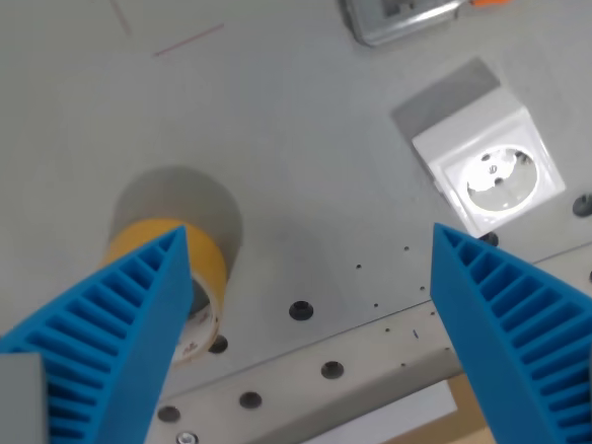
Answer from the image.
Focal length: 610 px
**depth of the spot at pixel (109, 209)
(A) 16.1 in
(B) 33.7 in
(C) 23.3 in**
A

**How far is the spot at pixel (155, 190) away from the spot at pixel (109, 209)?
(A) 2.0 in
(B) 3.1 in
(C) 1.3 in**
C

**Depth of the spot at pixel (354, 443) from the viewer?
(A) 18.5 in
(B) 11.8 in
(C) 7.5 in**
A

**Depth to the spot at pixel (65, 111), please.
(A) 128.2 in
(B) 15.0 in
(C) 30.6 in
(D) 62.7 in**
B

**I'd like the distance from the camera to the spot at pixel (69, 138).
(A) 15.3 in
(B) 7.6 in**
A

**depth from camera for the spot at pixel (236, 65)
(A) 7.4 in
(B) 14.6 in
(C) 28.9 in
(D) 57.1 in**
B

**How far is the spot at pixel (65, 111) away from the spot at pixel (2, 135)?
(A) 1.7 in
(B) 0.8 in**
A

